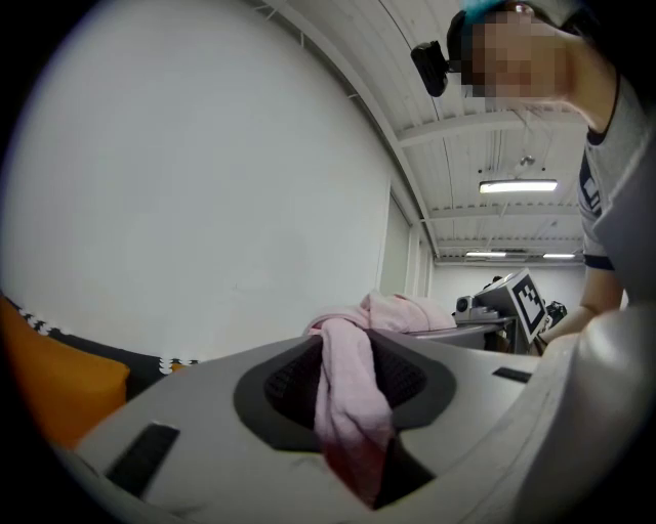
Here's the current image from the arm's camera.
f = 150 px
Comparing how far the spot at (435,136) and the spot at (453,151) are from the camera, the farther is the spot at (453,151).
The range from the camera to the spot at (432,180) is 2014 millimeters.
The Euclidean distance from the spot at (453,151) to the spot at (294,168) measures 2098 millimeters.
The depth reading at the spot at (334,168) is 927 millimeters.
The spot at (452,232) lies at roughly 3300 millimeters from the camera.
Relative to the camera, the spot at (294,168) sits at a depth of 704 millimeters.
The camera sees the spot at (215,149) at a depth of 427 millimeters.
